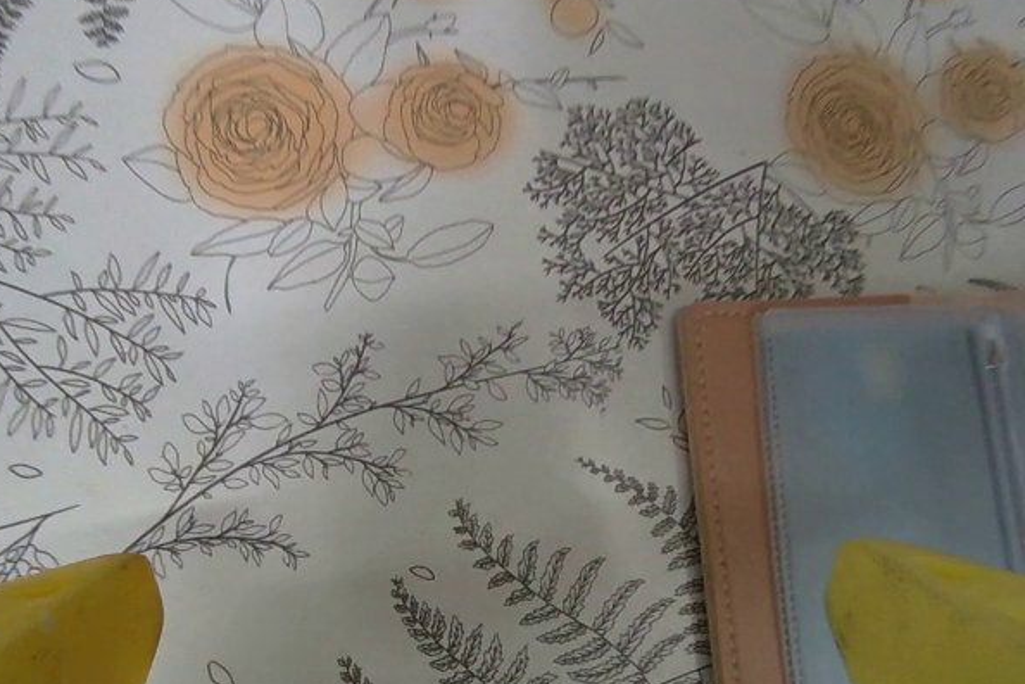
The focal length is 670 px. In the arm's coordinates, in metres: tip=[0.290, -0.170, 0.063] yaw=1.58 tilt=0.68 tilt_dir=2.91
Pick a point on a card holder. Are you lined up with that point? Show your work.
Card holder: at (892, 406)
Where the gripper would land, going straight down: (448, 546)
Offset right in the image ≈ 0.107 m
Offset up in the image ≈ 0.028 m
Image right, in the arm's axes = (cos(yaw), sin(yaw)) = (cos(1.58), sin(1.58)) = (-0.009, 1.000)
Image up, in the arm's axes = (-sin(yaw), cos(yaw)) = (-1.000, -0.009)
Move = offset right · image right + offset up · image up = 0.107 · (-0.009, 1.000) + 0.028 · (-1.000, -0.009) = (-0.029, 0.107) m
New position = tip + move = (0.290, -0.170) + (-0.029, 0.107) = (0.261, -0.063) m
Length of the move = √((-0.029)² + 0.107²) = 0.111 m
Lined up (within 0.02 m)? 0.111 ≥ 0.02, so no
